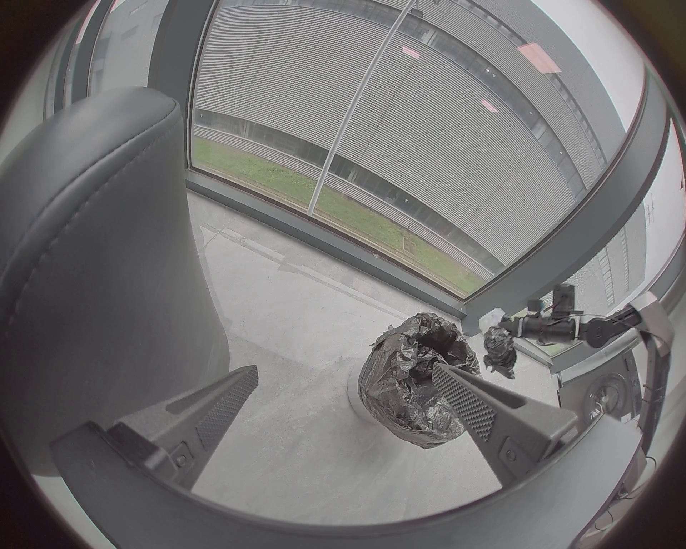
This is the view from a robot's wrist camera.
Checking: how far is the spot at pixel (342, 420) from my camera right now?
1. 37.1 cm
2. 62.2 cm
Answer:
1
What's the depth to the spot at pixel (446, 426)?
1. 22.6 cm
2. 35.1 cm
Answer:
1
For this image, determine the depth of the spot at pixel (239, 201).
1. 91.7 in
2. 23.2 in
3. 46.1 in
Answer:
2
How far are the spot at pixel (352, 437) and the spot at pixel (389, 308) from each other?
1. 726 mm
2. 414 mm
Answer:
2
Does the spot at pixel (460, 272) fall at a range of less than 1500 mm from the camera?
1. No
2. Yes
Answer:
2
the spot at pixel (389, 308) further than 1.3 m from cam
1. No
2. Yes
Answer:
1
